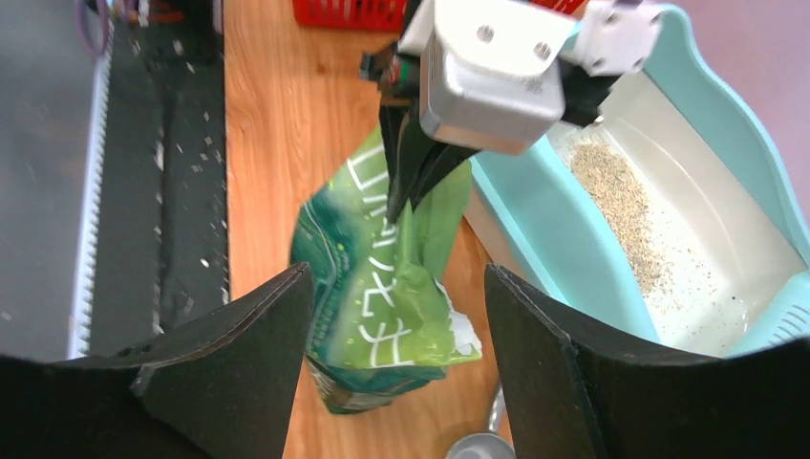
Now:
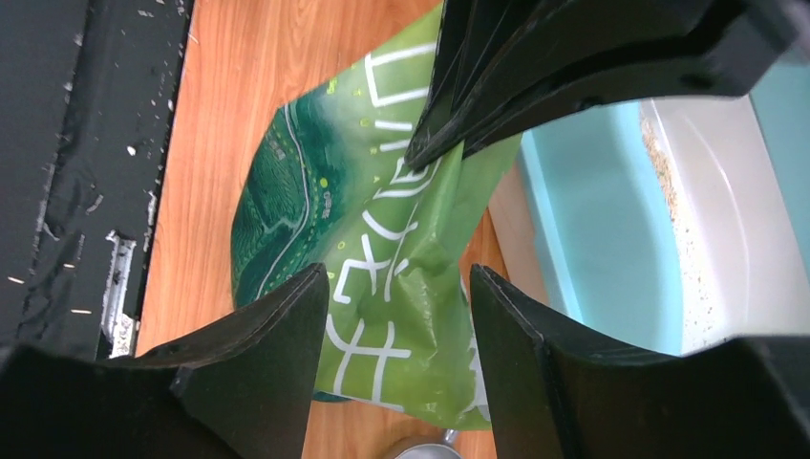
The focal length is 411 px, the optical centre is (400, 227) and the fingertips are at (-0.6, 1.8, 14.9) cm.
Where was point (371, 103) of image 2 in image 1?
[357, 188]
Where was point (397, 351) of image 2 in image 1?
[403, 331]
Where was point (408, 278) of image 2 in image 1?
[399, 288]
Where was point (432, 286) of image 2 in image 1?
[414, 288]
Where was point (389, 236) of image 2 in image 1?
[387, 269]
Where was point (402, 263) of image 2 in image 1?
[394, 281]
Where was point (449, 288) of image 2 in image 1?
[427, 287]
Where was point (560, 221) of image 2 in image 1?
[527, 233]
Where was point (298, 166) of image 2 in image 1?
[322, 241]
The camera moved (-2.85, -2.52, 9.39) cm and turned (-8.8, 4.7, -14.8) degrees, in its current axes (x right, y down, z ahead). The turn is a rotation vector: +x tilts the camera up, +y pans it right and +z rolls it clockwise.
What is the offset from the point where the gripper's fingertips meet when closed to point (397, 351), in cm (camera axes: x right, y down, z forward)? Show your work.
In image 1: (403, 331)
Lens distortion: small
With the camera's turn undone = (403, 331) rotated by (8.8, -4.7, 14.8) degrees = (352, 260)
Parallax in y = 260 - 351 = -91 px
Pixels from centre = 260 - 227 = 33 px
Depth = (focal length * move down - pixels from centre * move ahead) / parallax = (411 * (-2.52) - 33 * 9.39) / (-91) = (-1035.72 - 309.87) / (-91) = -1345.59 / (-91) = 14.8 cm
Right of the camera = (x - centre x) * depth / focal length = (397 - 400) * 14.8 / 411 = -0.1 cm
Down from the camera = (y - centre y) * depth / focal length = (351 - 227) * 14.8 / 411 = 4.5 cm
Offset = (right, down, depth) - fingertips = (-0.1, 4.5, 14.8) - (-0.6, 1.8, 14.9) = (0.5, 2.7, -0.1) cm
If I closed now, would that point be between the fingertips? maybe
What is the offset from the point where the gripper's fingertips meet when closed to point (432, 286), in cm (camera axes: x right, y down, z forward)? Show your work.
In image 1: (414, 288)
Lens distortion: small
With the camera's turn undone = (414, 288) rotated by (8.8, -4.7, 14.8) degrees = (373, 222)
Parallax in y = 222 - 286 = -64 px
Pixels from centre = 222 - 227 = -5 px
Depth = (focal length * move down - pixels from centre * move ahead) / parallax = (411 * (-2.52) - (-5) * 9.39) / (-64) = (-1035.72 - (-46.95)) / (-64) = -988.77 / (-64) = 15.4 cm
Right of the camera = (x - centre x) * depth / focal length = (432 - 400) * 15.4 / 411 = 1.2 cm
Down from the camera = (y - centre y) * depth / focal length = (286 - 227) * 15.4 / 411 = 2.2 cm
Offset = (right, down, depth) - fingertips = (1.2, 2.2, 15.4) - (-0.6, 1.8, 14.9) = (1.8, 0.4, 0.5) cm
If I closed now, would that point be between the fingertips? yes
